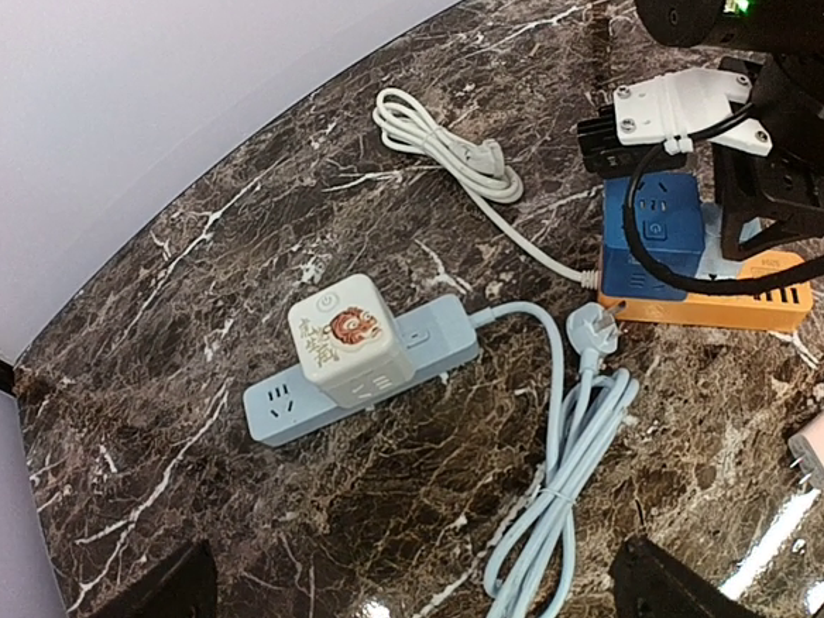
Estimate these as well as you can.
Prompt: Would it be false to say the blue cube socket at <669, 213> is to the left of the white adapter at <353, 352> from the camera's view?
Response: yes

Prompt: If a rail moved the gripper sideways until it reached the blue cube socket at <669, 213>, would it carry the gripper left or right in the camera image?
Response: right

